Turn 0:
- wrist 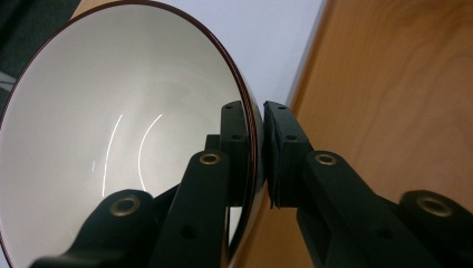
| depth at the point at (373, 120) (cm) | 21.2 |
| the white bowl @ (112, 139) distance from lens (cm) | 17.3 |
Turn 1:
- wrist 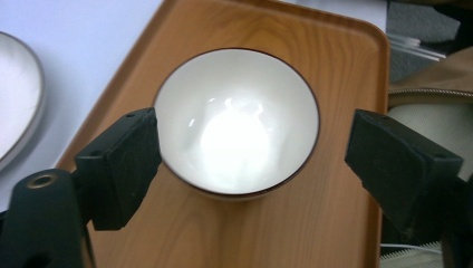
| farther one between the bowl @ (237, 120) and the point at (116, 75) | point at (116, 75) |
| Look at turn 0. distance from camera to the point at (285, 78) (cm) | 24.0 |
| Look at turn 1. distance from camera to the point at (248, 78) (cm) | 19.7 |
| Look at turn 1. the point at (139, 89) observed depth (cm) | 24.9 |
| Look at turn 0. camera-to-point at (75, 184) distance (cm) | 16.4 |
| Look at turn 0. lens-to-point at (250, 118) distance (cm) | 9.5 |
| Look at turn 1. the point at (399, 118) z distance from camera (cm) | 27.1 |
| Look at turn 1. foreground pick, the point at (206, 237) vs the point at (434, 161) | point at (434, 161) |
